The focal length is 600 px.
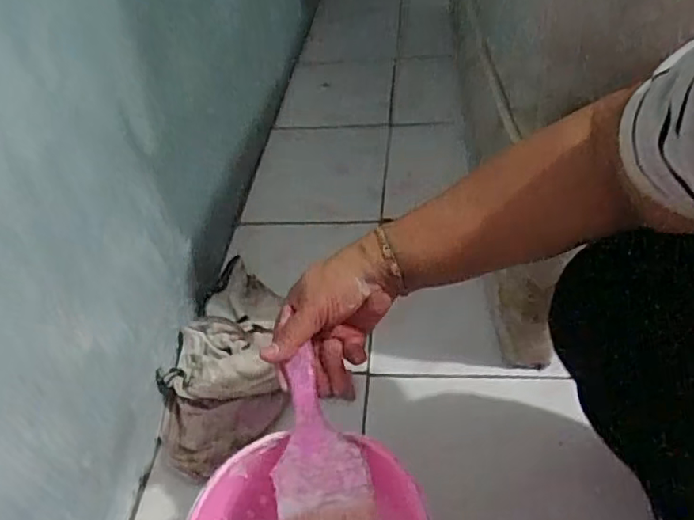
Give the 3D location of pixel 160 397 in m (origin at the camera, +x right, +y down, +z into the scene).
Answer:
(-0.217, 0.160, 0.698)

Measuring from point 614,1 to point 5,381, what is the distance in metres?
0.552

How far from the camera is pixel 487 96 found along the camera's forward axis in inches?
38.18

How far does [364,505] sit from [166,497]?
0.959ft

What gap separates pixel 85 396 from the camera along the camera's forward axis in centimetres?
56.9

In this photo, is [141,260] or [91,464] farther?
[141,260]

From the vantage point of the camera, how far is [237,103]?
37.05 inches

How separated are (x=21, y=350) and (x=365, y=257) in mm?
292

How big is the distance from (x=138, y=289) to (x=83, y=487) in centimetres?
21.5

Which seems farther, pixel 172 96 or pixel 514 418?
pixel 172 96

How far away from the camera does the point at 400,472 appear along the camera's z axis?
1.478ft

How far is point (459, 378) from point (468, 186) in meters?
0.332

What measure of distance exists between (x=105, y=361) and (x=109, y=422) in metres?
0.061

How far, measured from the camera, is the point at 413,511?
440 mm

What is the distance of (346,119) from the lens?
1.145 metres

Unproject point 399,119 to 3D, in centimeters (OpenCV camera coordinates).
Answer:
(10.4, -28.0, 119.3)

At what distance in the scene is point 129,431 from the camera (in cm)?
63.9

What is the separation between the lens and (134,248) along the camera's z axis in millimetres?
676

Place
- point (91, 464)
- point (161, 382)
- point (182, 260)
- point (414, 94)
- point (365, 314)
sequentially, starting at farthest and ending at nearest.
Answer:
point (414, 94) → point (182, 260) → point (161, 382) → point (91, 464) → point (365, 314)

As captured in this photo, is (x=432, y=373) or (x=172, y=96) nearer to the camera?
(x=432, y=373)

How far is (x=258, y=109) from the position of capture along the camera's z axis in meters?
0.981

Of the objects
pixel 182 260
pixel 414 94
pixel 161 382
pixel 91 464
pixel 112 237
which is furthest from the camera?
pixel 414 94

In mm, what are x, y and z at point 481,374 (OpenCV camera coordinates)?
(161, 137, 719)
